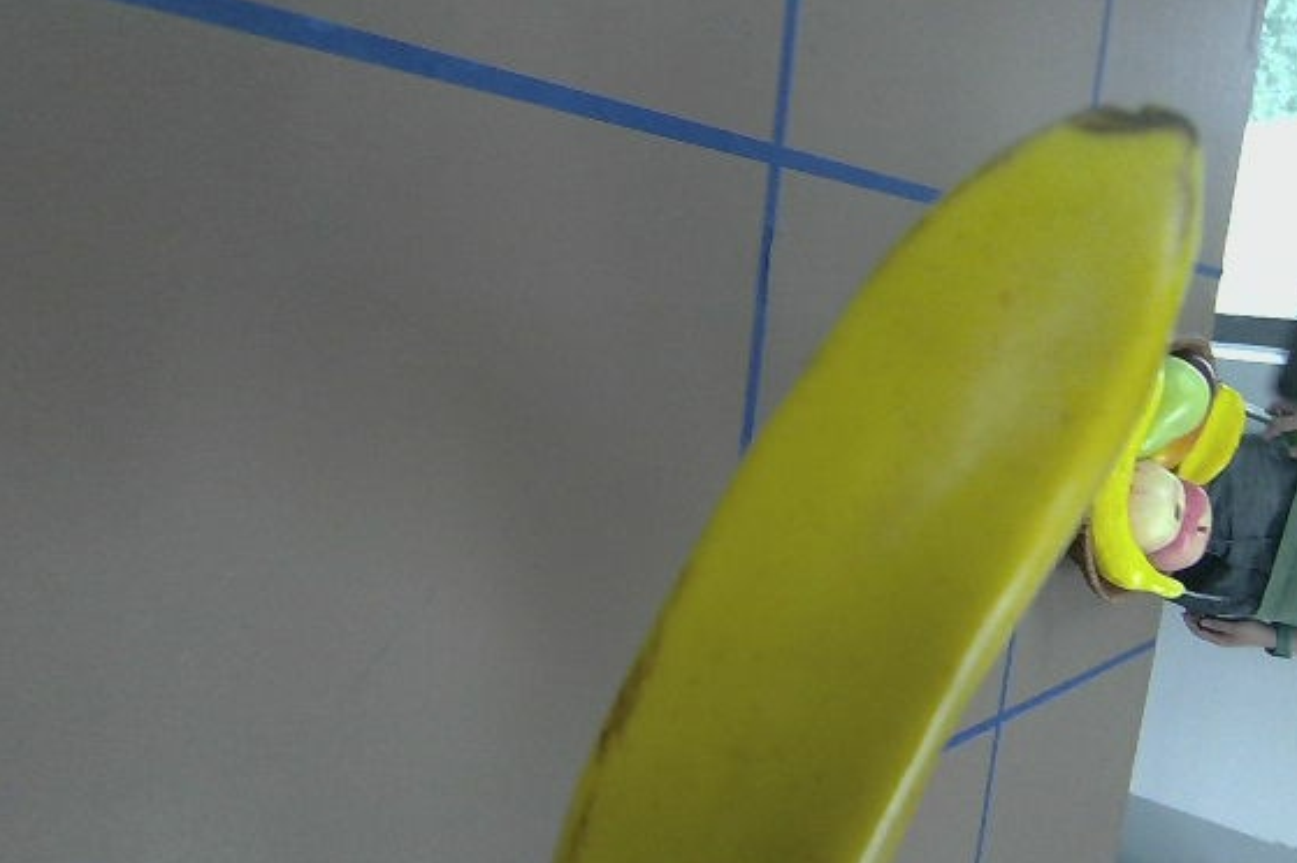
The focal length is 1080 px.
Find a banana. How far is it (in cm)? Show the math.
Location: (880, 544)
Edge pixels: (715, 510), (999, 652)
Span in pixels = √((999 - 715)² + (652 - 510)²) = 318 px
Real span ≈ 3.4 cm
Distance = focal length · real span / span in pixels = 1080 · 3.4 / 318 = 11.5 cm
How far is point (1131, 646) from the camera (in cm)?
112.5
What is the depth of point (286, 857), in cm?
42.0
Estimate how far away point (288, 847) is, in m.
0.419
